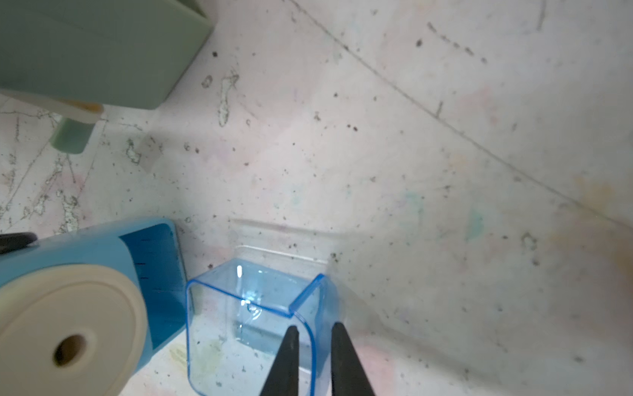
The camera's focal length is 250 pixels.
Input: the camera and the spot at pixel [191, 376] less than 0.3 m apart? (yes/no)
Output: Yes.
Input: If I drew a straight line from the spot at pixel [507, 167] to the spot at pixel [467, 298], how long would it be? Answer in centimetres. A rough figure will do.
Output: 4
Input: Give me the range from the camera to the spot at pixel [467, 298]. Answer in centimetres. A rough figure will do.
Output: 9
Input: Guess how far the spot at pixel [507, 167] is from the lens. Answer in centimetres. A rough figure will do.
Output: 8
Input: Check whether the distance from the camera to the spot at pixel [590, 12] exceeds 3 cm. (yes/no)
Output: Yes.
